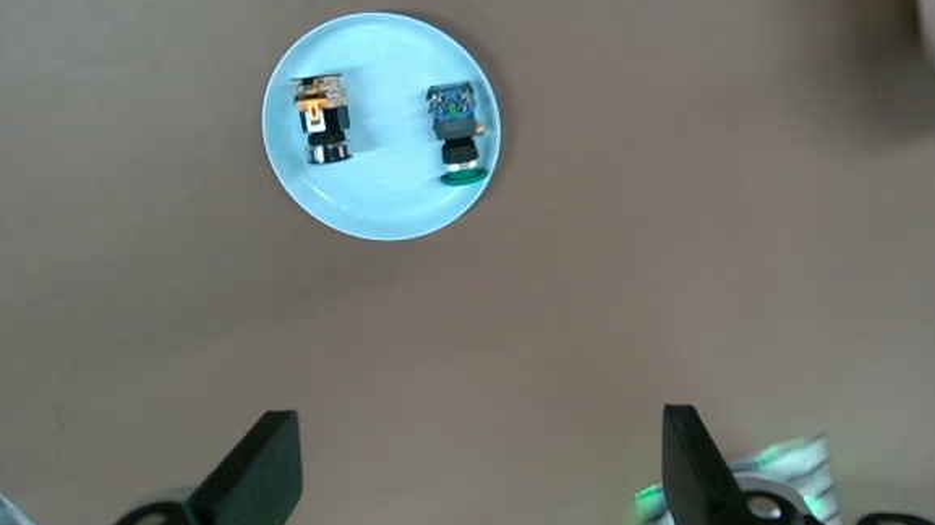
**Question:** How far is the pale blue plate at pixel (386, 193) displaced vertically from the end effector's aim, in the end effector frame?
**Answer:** 2.2 centimetres up.

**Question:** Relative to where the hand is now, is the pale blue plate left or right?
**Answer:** Hmm, left.

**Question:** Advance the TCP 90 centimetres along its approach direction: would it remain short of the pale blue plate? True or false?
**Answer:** False.

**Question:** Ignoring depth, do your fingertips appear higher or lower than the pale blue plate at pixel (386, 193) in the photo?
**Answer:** In the photo, the fingertips appear lower than the pale blue plate at pixel (386, 193).

